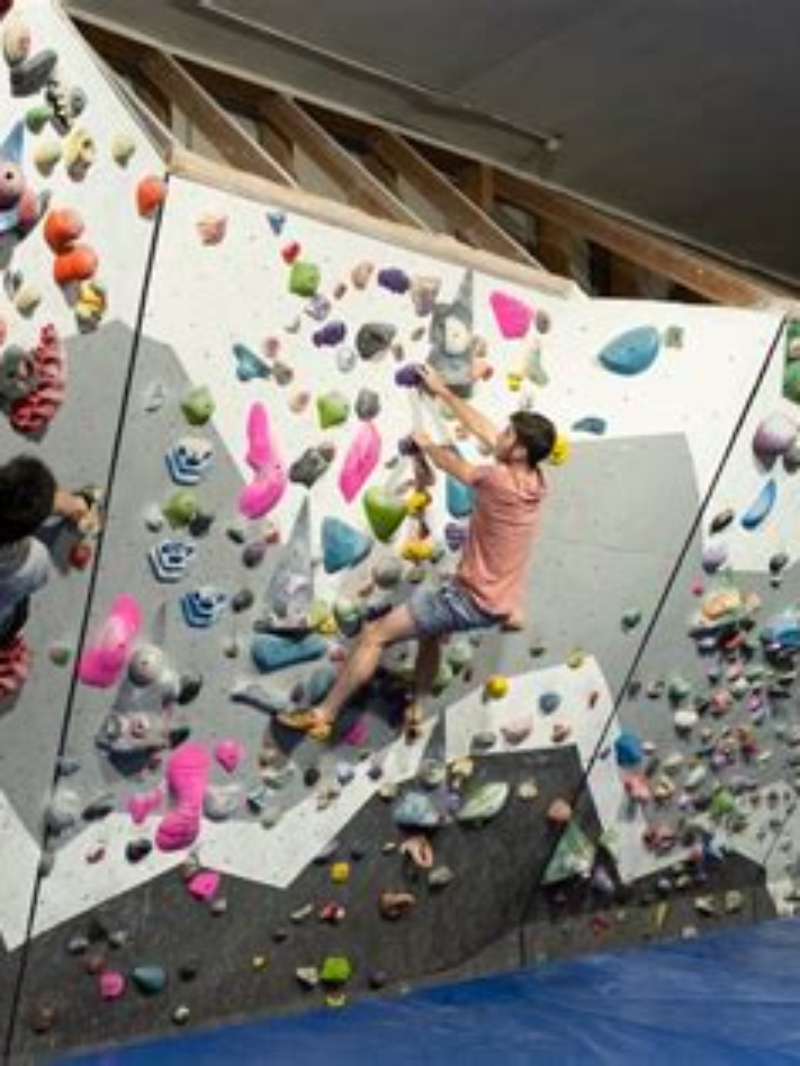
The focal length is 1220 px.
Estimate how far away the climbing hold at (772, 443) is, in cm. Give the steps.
Opposite edges: (775, 413), (774, 465)
True size ≈ 17.3 cm
Size in the image = √((775 - 774)² + (465 - 413)²) = 52 px
Distance from the camera = focal length × true size / size in the image = 1220 × 17.3 / 52 = 405.9 cm
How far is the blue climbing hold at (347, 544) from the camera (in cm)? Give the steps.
Opposite edges: (334, 516), (334, 573)
True size ≈ 15.5 cm
Size in the image = 573 - 516 = 57 px
Distance from the camera = focal length × true size / size in the image = 1220 × 15.5 / 57 = 331.8 cm
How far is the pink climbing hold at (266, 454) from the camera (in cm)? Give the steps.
Opposite edges: (262, 403), (254, 520)
True size ≈ 29.8 cm
Size in the image = √((262 - 254)² + (520 - 403)²) = 117 px
Distance from the camera = focal length × true size / size in the image = 1220 × 29.8 / 117 = 310.7 cm
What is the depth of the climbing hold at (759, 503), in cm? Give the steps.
Opposite edges: (776, 482), (743, 528)
True size ≈ 19.8 cm
Size in the image = √((776 - 743)² + (528 - 482)²) = 57 px
Distance from the camera = focal length × true size / size in the image = 1220 × 19.8 / 57 = 423.8 cm
